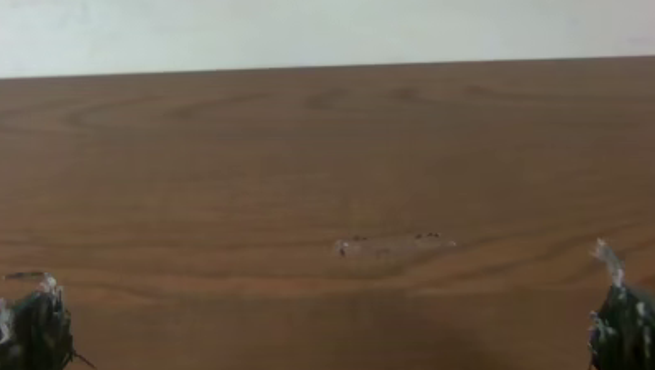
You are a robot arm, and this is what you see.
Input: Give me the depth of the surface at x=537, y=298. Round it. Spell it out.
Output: Thirty-three centimetres.
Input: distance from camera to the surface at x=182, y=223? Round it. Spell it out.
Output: Thirty-nine centimetres.
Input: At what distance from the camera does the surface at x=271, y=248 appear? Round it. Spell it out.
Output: Thirty-six centimetres.
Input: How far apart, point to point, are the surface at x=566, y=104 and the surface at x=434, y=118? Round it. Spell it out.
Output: Fourteen centimetres.
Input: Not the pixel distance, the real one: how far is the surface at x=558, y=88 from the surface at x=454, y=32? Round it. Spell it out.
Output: Thirteen centimetres.
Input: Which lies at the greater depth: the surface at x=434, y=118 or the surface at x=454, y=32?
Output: The surface at x=454, y=32.
